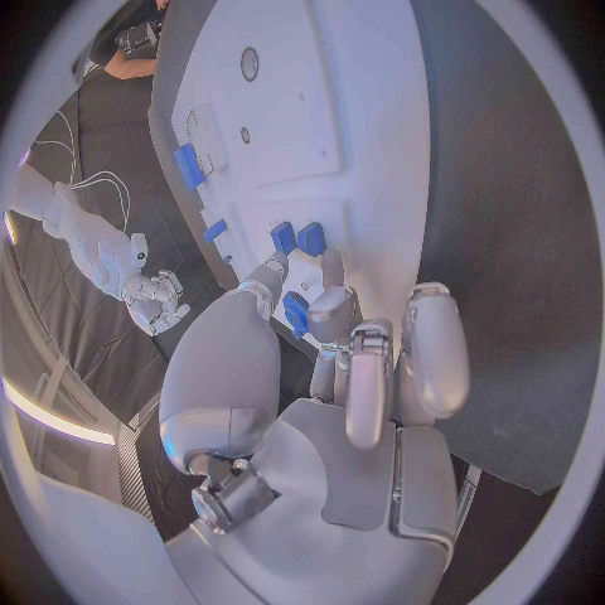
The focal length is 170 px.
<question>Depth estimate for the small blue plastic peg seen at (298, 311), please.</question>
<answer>Roughly 23.3 cm from the viewpoint.</answer>
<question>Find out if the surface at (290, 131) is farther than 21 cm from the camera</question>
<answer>no</answer>
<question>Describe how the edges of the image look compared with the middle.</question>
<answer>Darker, with rounded vignetting</answer>
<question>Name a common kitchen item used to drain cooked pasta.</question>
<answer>A colander</answer>
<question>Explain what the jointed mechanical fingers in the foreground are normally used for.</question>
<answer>They are used for grasping and handling objects.</answer>
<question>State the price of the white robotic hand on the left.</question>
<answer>Can't tell from the photo</answer>
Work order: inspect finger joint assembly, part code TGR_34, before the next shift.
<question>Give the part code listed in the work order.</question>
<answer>TGR_34</answer>
